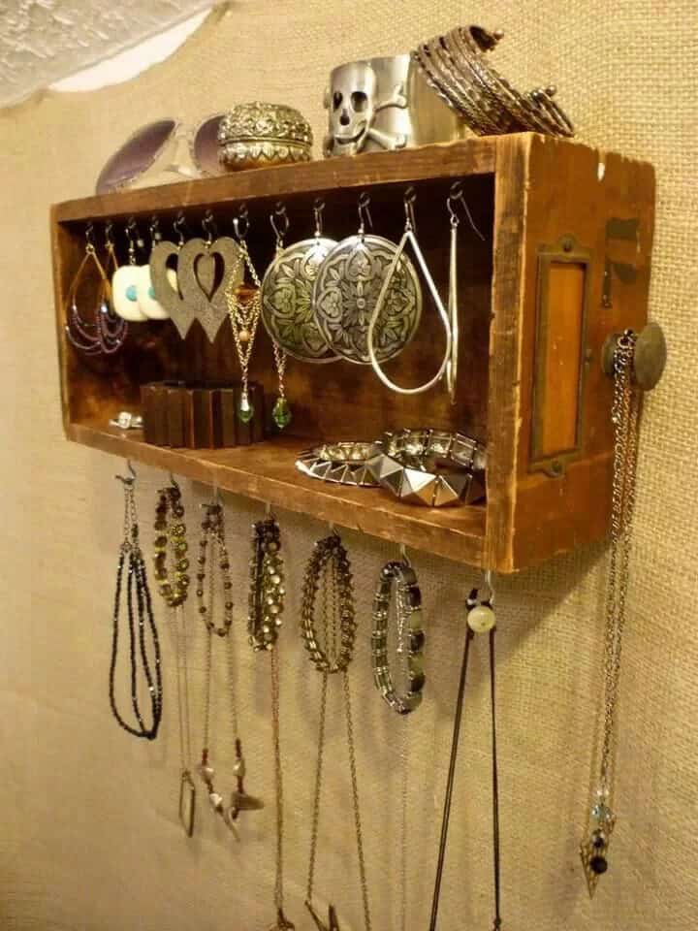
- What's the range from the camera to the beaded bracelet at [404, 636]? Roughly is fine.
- 0.64 meters from the camera.
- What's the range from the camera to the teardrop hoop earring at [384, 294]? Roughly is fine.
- 0.56 meters from the camera.
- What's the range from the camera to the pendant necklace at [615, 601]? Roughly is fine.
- 0.63 meters from the camera.
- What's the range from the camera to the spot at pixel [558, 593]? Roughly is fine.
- 0.65 meters from the camera.
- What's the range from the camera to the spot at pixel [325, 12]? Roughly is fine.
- 0.73 meters from the camera.
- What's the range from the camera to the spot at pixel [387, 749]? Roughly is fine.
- 0.77 meters from the camera.
